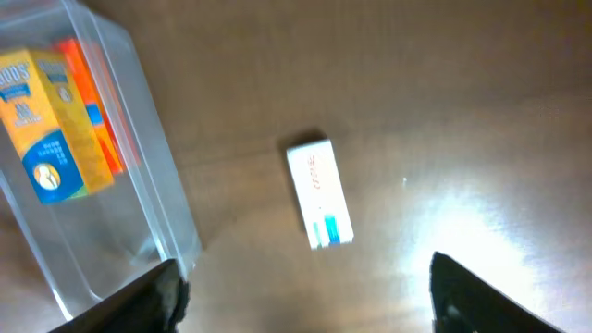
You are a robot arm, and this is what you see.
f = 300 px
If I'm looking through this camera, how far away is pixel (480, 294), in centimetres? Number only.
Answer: 6.7
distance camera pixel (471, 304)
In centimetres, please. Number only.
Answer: 7.0
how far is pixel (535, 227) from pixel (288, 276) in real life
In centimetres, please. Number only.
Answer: 31.7
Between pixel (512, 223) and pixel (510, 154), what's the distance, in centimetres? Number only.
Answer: 8.8
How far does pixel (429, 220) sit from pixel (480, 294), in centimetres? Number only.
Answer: 33.5
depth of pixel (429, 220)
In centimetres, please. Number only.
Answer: 37.4
